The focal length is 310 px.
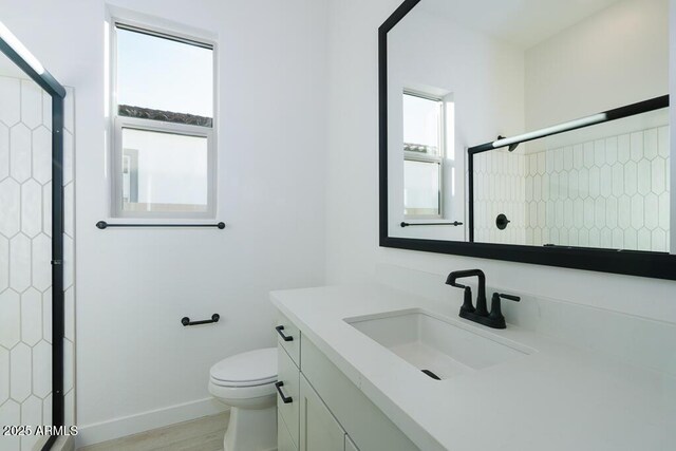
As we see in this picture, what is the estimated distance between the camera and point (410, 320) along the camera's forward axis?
1.08 meters

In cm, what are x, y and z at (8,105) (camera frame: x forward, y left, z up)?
(130, 140, 51)

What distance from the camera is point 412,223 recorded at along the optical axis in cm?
135

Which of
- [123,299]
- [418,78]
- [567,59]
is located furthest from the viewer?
[123,299]

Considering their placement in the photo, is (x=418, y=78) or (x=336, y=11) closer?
(x=418, y=78)

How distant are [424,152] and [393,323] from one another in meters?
0.72

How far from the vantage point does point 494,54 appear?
98 centimetres

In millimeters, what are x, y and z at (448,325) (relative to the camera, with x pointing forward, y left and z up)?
(964, -347, -316)

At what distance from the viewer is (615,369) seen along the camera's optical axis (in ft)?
2.07

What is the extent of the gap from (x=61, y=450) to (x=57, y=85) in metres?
1.67

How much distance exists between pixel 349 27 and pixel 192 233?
5.02 ft

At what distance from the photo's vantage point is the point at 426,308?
106cm

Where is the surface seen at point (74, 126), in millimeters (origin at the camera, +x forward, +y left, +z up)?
(1525, 1312, 494)

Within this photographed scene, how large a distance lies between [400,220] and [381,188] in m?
0.19

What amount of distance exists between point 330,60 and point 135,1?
1124mm

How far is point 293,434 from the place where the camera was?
3.48ft

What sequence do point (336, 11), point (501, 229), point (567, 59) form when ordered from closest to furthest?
point (567, 59) → point (501, 229) → point (336, 11)

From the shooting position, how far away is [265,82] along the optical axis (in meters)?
1.93

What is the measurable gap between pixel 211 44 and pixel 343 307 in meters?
1.81

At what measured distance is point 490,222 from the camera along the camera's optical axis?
1.01 m

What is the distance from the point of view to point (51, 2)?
1.48 meters

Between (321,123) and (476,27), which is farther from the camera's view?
(321,123)

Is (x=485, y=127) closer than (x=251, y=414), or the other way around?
(x=485, y=127)
